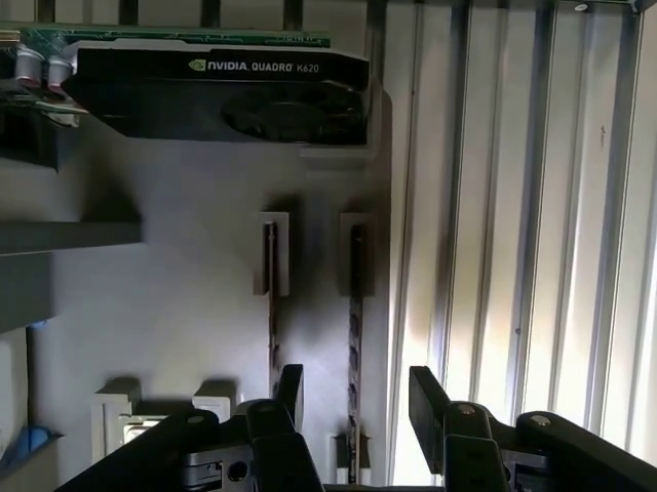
The distance from the camera to the grey tray located at (x=184, y=268) is 0.189 metres.
The distance from the camera to the spot at (x=27, y=88) is 0.128 metres.
The distance from the camera to the spot at (x=639, y=71) is 0.187 metres.
The distance from the camera to the black graphics card located at (x=216, y=88) is 0.117 metres.
The distance from the camera to the spot at (x=375, y=413) is 0.195 metres.
The distance from the camera to the spot at (x=344, y=54) is 0.115 metres.
